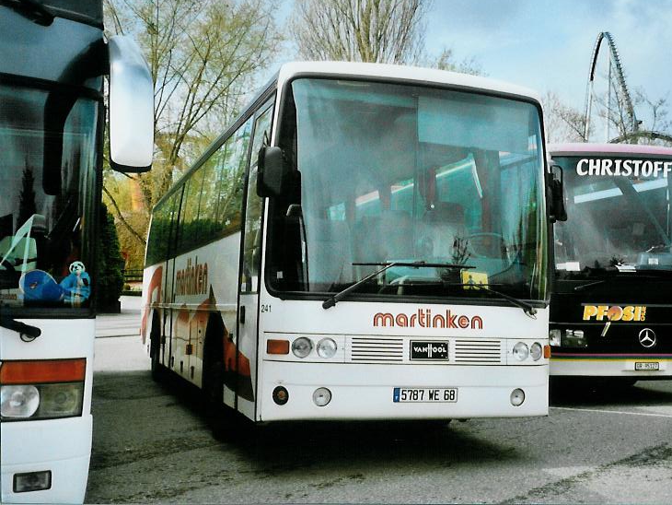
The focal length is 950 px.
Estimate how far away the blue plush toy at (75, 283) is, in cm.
481.2
